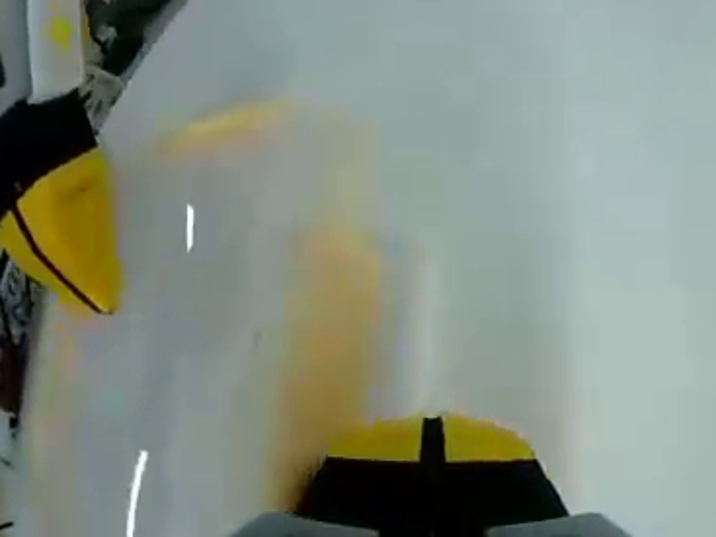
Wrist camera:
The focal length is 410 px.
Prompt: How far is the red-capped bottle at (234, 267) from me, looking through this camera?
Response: not found

Prompt: Quick check: how far is the point at (416, 383) from the table at (619, 77)?
Response: 177 millimeters

